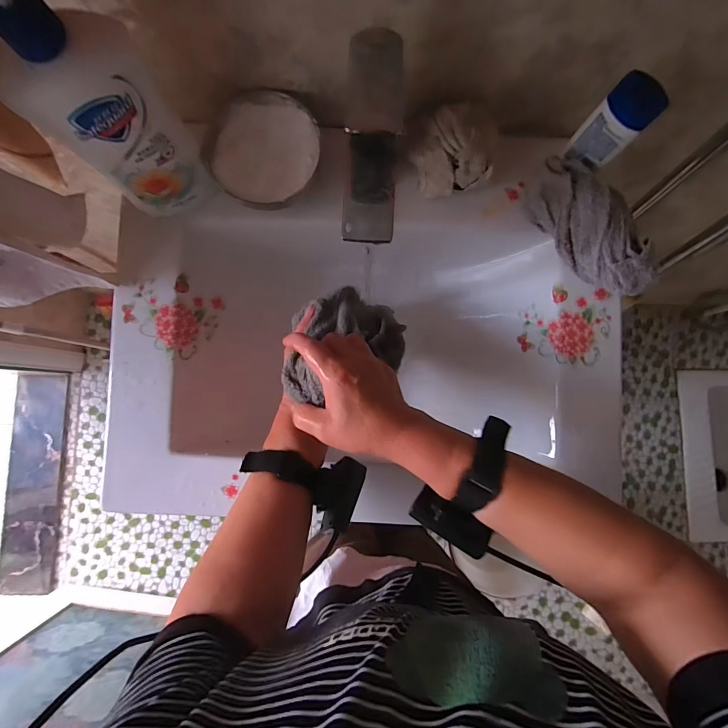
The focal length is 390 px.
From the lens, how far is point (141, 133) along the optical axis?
13.24 inches

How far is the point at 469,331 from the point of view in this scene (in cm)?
53.2

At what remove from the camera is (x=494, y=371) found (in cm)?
51.6

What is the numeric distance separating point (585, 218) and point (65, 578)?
1626mm

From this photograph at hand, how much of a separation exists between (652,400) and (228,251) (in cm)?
140.7

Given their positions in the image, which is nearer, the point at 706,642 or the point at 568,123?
the point at 706,642

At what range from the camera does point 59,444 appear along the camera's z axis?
1242 mm

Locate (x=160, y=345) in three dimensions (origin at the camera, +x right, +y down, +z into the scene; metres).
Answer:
(-0.239, -0.022, 0.459)

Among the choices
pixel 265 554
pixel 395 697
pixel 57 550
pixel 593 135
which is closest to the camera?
pixel 395 697

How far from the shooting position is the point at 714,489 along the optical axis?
1295mm

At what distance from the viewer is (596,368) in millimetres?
449

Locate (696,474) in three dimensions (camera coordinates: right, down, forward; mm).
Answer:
(1118, 371, 1295)

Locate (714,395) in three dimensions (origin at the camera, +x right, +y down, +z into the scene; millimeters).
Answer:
(1206, 109, 1321)

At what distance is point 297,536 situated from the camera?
348 millimetres

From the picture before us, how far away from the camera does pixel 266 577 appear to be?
0.314m

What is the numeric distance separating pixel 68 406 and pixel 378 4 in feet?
4.603

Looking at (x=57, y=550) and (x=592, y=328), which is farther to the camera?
(x=57, y=550)

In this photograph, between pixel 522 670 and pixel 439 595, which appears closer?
pixel 522 670

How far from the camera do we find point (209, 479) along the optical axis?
451 mm

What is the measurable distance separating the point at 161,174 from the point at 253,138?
11.3 cm

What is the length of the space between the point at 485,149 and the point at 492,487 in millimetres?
340

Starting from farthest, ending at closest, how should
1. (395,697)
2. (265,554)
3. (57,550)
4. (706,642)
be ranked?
(57,550) > (265,554) > (706,642) > (395,697)

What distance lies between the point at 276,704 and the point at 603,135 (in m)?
0.515
